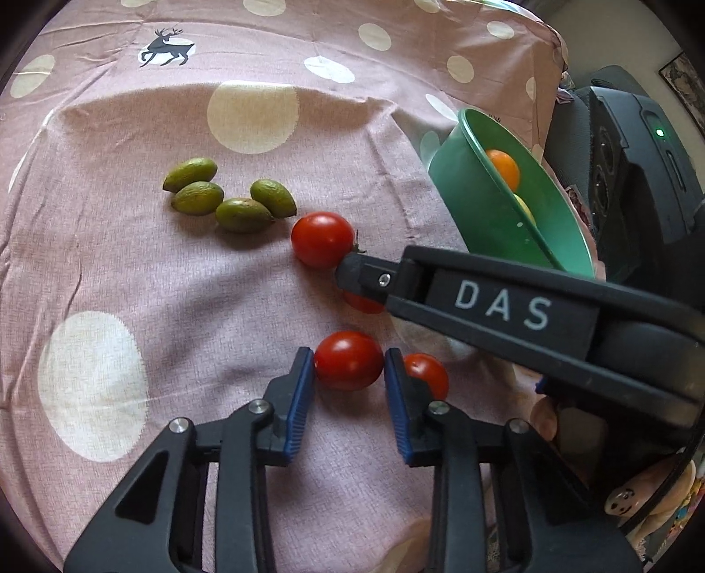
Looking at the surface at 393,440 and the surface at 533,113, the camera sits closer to the surface at 393,440.
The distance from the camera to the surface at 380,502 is 86 mm.
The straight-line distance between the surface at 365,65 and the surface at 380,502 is 462 mm.
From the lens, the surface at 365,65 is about 293 mm away.
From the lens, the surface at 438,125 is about 269 mm away.
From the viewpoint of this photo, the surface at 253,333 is 119 mm away.
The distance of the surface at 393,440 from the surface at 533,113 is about 695 mm.
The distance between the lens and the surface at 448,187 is 180 mm.
